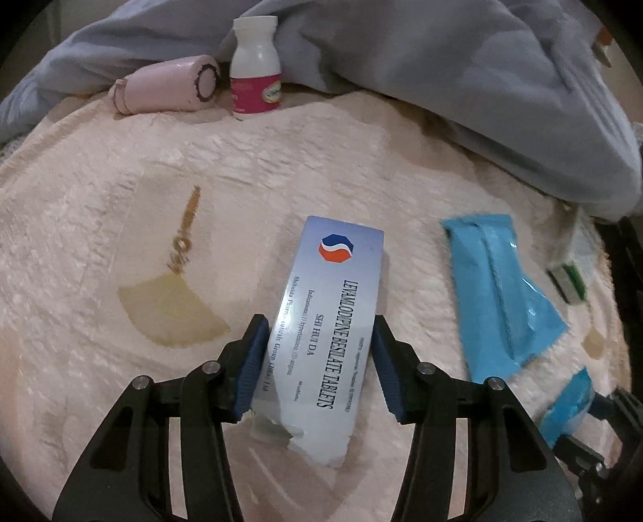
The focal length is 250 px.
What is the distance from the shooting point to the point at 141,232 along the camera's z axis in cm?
13.5

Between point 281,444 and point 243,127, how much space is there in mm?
219

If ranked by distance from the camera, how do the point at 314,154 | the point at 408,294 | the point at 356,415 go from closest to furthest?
the point at 356,415 < the point at 408,294 < the point at 314,154

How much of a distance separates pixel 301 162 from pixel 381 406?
166 mm

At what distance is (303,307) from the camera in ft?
0.369

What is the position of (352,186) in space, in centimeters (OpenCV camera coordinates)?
(2.4, -5.3, 16.8)

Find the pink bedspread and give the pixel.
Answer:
[100,225]

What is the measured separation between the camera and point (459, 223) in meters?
0.158

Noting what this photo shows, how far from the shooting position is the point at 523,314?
11.7 centimetres

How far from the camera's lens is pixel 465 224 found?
154mm

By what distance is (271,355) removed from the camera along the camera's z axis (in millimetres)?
101

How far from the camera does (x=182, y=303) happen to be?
0.122m

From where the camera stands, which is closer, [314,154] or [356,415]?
[356,415]

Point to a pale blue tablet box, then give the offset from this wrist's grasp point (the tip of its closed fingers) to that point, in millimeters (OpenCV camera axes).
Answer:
(322,338), offset (2, -1, -25)

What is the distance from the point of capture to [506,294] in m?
0.123

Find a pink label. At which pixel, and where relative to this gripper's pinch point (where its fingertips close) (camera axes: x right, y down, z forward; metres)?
[252, 96], offset (-0.061, -0.188, 0.055)

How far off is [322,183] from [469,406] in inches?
6.07

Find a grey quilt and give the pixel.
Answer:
[442, 60]

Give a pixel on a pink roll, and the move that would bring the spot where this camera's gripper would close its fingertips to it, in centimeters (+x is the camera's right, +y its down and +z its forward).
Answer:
(164, 86), offset (-15.9, -21.7, 3.8)

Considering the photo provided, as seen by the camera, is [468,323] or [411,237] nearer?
[468,323]

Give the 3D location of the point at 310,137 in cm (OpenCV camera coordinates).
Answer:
(-0.7, -9.8, 17.7)

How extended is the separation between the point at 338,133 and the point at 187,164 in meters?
0.122
